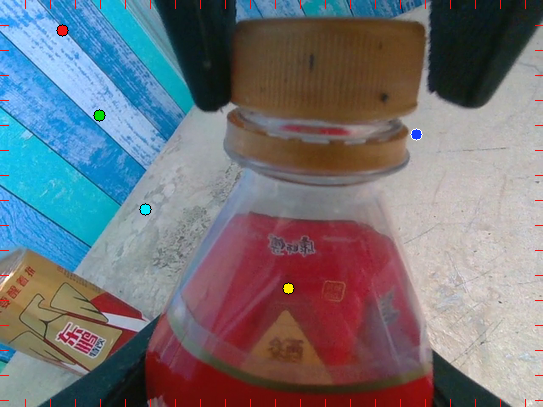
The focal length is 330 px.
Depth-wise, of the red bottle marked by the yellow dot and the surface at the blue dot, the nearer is the red bottle marked by the yellow dot.
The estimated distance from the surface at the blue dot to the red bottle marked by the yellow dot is 31.0 cm.
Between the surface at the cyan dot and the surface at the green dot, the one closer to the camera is the surface at the cyan dot.
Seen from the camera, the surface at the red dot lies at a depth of 58.2 cm.
